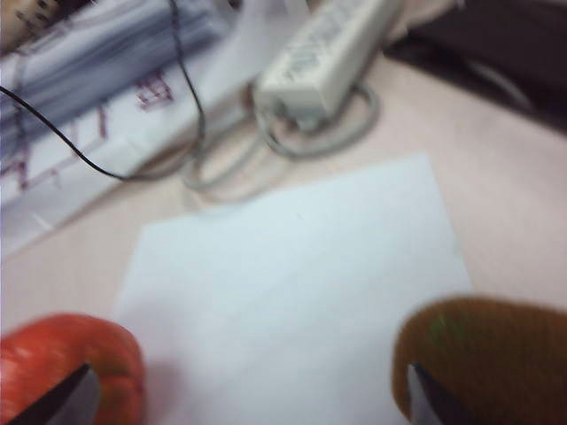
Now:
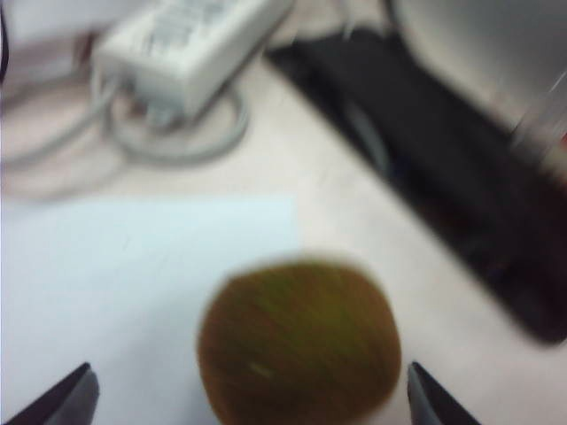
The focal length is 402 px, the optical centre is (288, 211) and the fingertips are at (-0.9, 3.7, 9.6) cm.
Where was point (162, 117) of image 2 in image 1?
[309, 122]
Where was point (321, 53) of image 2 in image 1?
[435, 30]
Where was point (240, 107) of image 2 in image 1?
[370, 97]
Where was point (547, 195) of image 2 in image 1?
out of view
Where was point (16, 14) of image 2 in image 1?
[201, 89]
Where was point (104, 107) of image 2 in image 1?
[266, 130]
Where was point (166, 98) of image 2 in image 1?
[310, 110]
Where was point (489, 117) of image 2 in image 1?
out of view
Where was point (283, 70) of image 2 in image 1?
[403, 57]
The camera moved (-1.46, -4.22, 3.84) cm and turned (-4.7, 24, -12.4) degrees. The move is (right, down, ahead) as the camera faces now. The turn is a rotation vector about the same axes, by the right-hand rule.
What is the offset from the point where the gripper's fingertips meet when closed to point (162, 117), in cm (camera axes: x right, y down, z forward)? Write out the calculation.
Same point in image 1: (309, 122)
Lens distortion: small
With the camera's turn undone = (309, 122) rotated by (4.7, -24, 12.4) degrees = (158, 68)
Parallax in y = 68 − 117 = -49 px
Pixels from centre = 68 − 211 = -143 px
Depth = (focal length × move down − pixels from centre × move ahead) / parallax = (402 × (-4.22) − (-143) × 3.84) / (-49) = (-1696.44 − (-549.12)) / (-49) = -1147.32 / (-49) = 23.4 cm
Right of the camera = (x − centre x) × depth / focal length = (162 − 288) × 23.4 / 402 = -7.3 cm
Down from the camera = (y − centre y) × depth / focal length = (117 − 211) × 23.4 / 402 = -5.5 cm
From the fingertips = (right, down, depth) − fingertips = (-7.3, -5.5, 23.4) − (-0.9, 3.7, 9.6) = (-6.4, -9.2, 13.8) cm
Between the fingers? no
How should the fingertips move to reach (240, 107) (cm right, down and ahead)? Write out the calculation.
Same point in image 1: (370, 97)
Lens distortion: small
With the camera's turn undone = (370, 97) rotated by (4.7, -24, 12.4) degrees = (227, 64)
Parallax in y = 64 − 107 = -43 px
Pixels from centre = 64 − 211 = -147 px
Depth = (focal length × move down − pixels from centre × move ahead) / parallax = (402 × (-4.22) − (-147) × 3.84) / (-43) = (-1696.44 − (-564.48)) / (-43) = -1131.96 / (-43) = 26.3 cm
Right of the camera = (x − centre x) × depth / focal length = (240 − 288) × 26.3 / 402 = -3.1 cm
Down from the camera = (y − centre y) × depth / focal length = (107 − 211) × 26.3 / 402 = -6.8 cm
From the fingertips = (right, down, depth) − fingertips = (-3.1, -6.8, 26.3) − (-0.9, 3.7, 9.6) = (-2.2, -10.5, 16.7) cm
Between the fingers? no
